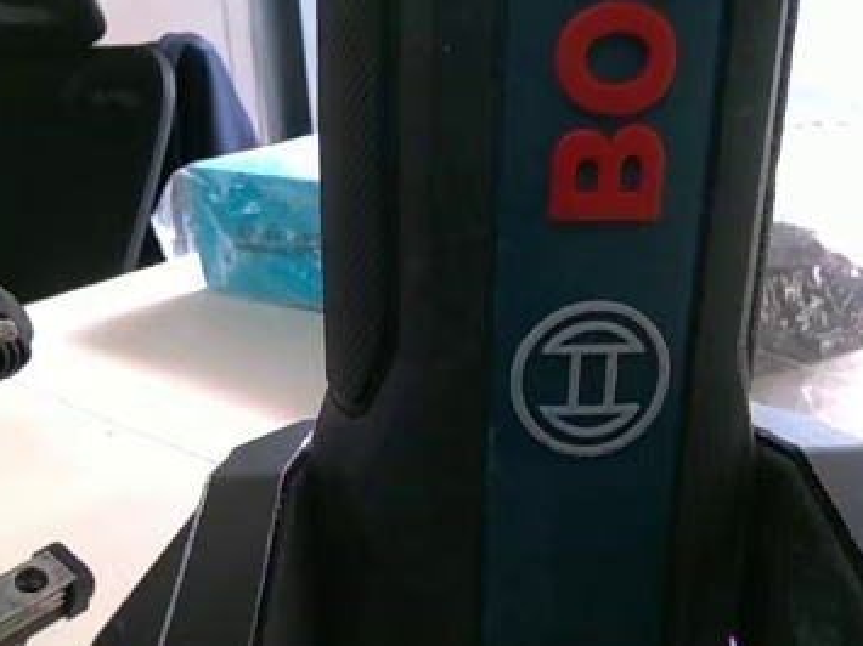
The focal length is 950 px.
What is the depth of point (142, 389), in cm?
56.8
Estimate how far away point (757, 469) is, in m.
0.08
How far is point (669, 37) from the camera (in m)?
0.06
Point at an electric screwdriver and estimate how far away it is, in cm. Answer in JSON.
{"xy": [557, 32], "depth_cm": 6.0}
